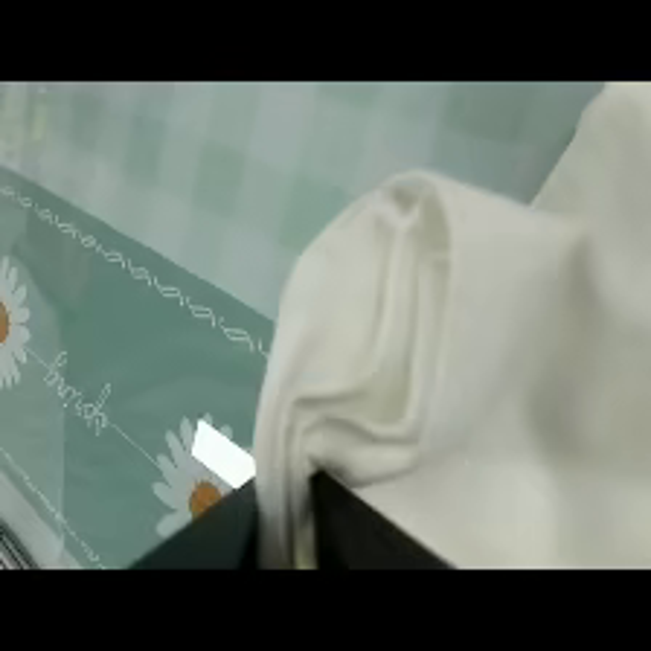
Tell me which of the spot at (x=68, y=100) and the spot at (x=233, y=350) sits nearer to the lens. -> spot at (x=233, y=350)
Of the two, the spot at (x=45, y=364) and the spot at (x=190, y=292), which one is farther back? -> spot at (x=45, y=364)
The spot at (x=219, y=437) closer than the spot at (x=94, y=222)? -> Yes.
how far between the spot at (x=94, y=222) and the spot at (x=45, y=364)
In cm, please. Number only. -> 15.2
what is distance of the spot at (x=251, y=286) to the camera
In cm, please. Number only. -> 39.4
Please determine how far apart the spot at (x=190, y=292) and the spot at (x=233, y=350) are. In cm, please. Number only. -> 5.5
